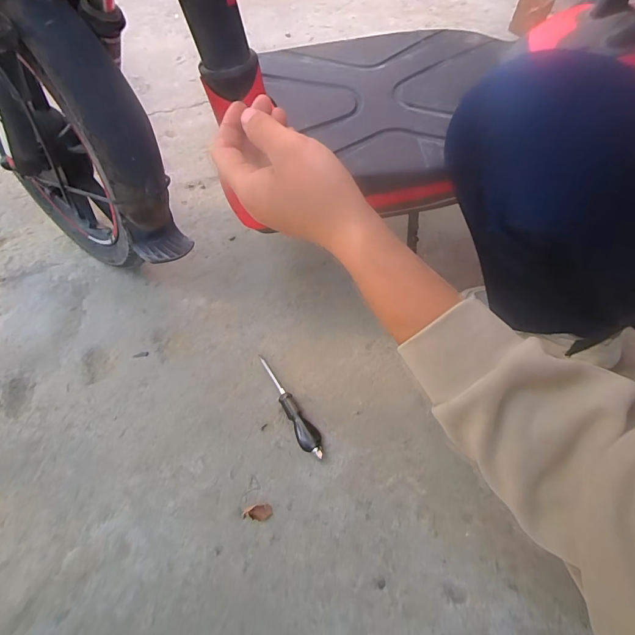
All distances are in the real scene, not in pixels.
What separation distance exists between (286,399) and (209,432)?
4.71 inches

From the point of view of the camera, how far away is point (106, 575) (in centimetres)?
40.2

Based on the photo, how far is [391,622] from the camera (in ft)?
1.306

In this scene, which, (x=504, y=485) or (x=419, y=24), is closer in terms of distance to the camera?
(x=504, y=485)

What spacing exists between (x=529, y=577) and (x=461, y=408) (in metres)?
0.374

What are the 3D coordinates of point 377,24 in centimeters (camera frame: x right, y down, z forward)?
(23.4, -114.2, 138.7)

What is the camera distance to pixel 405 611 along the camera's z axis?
0.411 metres

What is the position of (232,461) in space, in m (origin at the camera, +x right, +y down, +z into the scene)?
(-0.117, 0.199, 0.494)

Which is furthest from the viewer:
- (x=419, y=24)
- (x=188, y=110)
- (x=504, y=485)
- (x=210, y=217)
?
(x=419, y=24)

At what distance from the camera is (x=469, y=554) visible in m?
0.437

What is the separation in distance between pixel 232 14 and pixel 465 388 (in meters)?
0.449

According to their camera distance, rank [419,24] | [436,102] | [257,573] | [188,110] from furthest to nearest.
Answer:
[419,24] > [188,110] > [436,102] > [257,573]

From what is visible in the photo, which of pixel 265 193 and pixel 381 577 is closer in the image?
pixel 265 193

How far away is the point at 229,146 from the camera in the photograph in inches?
10.20

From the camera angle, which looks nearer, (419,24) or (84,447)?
(84,447)

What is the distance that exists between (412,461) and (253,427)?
9.17 inches

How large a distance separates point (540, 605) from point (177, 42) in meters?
1.692

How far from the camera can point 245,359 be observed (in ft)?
1.931

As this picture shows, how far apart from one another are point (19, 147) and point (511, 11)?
188.3 centimetres

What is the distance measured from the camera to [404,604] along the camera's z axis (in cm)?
41.3

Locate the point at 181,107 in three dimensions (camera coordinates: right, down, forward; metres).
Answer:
(-0.387, -0.594, 1.010)

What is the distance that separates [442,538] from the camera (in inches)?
17.67

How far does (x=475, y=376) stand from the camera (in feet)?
0.716
